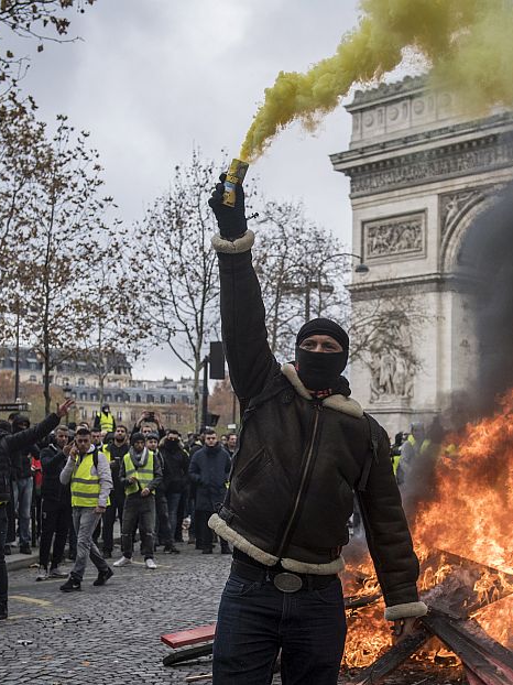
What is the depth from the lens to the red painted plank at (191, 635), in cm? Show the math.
Edges: (161, 641), (215, 629)
Actual size parallel to the image plane ≈ 39.1 cm
Size in pixels = √((215 - 161)² + (641 - 629)²) = 55 px
Focal length ≈ 890 px
Distance from the camera = focal length × actual size / size in pixels = 890 × 39.1 / 55 = 632.7 cm
